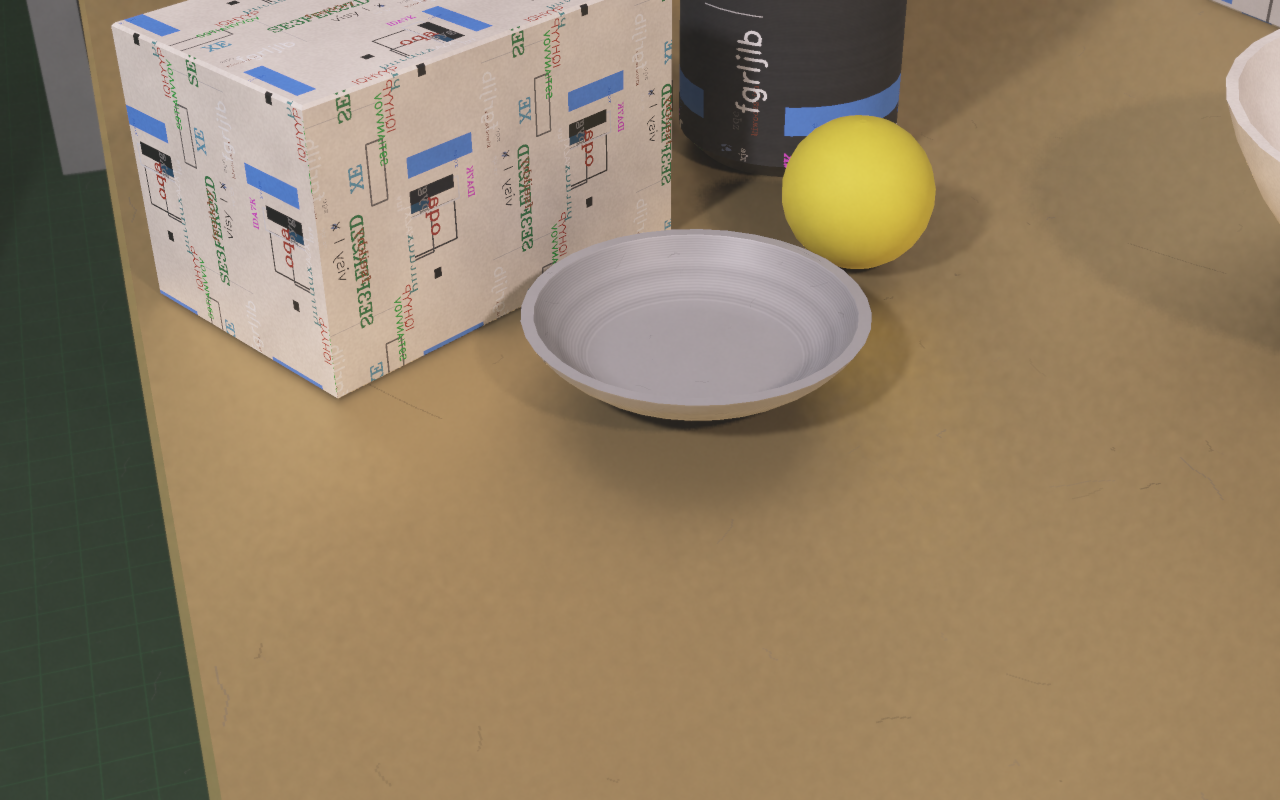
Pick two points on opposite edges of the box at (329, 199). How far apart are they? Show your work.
Real span ≈ 13.7 cm
Endpoints: (143, 199), (670, 199)
Apparent span = 670 - 143 = 527 px
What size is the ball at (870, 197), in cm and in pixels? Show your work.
Real span ≈ 3.9 cm
Endpoints: (792, 155), (926, 227)
Apparent span = √((926 - 792)² + (227 - 155)²) = 152 px
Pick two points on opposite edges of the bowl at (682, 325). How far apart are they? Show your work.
Real span ≈ 8.1 cm
Endpoints: (522, 325), (870, 325)
Apparent span = 870 - 522 = 348 px
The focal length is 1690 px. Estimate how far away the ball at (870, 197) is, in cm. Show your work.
Distance from the camera = focal length × real span / apparent span = 1690 × 3.9 / 152 = 43.4 cm
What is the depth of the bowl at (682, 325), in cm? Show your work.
Distance from the camera = focal length × real span / apparent span = 1690 × 8.1 / 348 = 39.3 cm
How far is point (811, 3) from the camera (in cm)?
46.0
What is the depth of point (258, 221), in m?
0.39
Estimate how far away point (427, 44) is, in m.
0.39
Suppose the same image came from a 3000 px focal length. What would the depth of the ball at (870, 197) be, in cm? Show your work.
Distance from the camera = focal length × real span / apparent span = 3000 × 3.9 / 152 = 77.0 cm
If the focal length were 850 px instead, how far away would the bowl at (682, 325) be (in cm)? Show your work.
Distance from the camera = focal length × real span / apparent span = 850 × 8.1 / 348 = 19.8 cm
